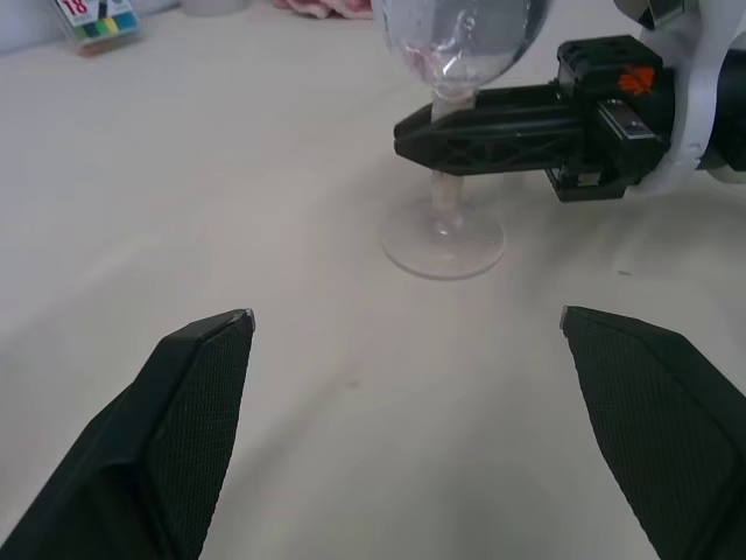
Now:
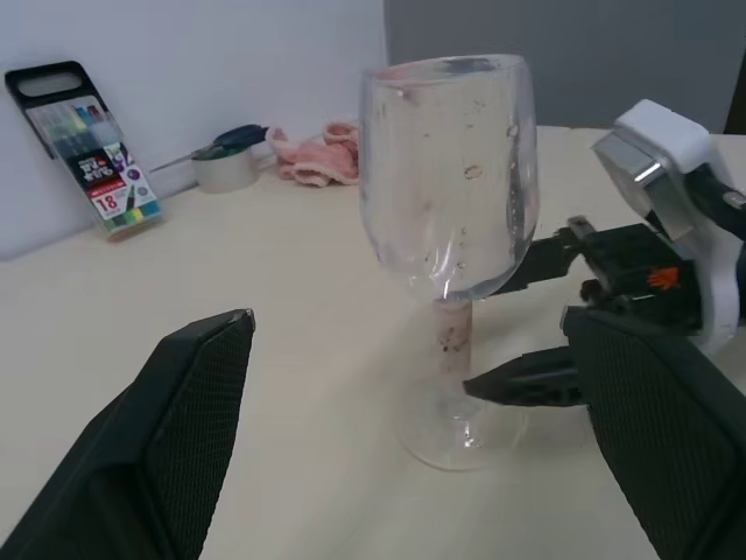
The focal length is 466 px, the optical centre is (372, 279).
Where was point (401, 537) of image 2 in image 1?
[382, 325]
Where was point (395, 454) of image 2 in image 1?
[382, 259]
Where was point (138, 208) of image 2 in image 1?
[111, 18]
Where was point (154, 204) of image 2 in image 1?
[130, 16]
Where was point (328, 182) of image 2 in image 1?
[327, 13]
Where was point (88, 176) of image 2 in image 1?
out of view
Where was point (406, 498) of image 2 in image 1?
[389, 296]
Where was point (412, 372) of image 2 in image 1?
[404, 192]
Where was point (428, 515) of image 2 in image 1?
[410, 310]
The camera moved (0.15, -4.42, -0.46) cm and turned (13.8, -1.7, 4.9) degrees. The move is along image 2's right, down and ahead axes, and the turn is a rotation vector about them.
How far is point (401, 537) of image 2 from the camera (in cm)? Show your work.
In image 1: (382, 325)
Lens distortion: small
Corrected for the turn = (382, 325) rotated by (-13.8, 1.7, -4.9) degrees = (406, 442)
Shift in y = 442 - 537 = -95 px
Pixels from centre = 442 - 279 = 163 px
Depth = (focal length * move down - pixels from centre * move ahead) / shift = (466 * (-4.42) - 163 * (-0.46)) / (-95) = (-2059.72 - (-74.98)) / (-95) = -1984.74 / (-95) = 20.9 cm
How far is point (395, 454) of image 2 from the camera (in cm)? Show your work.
In image 1: (382, 259)
Lens distortion: small
Corrected for the turn = (382, 259) rotated by (-13.8, 1.7, -4.9) degrees = (399, 371)
Shift in y = 371 - 454 = -83 px
Pixels from centre = 371 - 279 = 92 px
Depth = (focal length * move down - pixels from centre * move ahead) / shift = (466 * (-4.42) - 92 * (-0.46)) / (-83) = (-2059.72 - (-42.32)) / (-83) = -2017.4 / (-83) = 24.3 cm
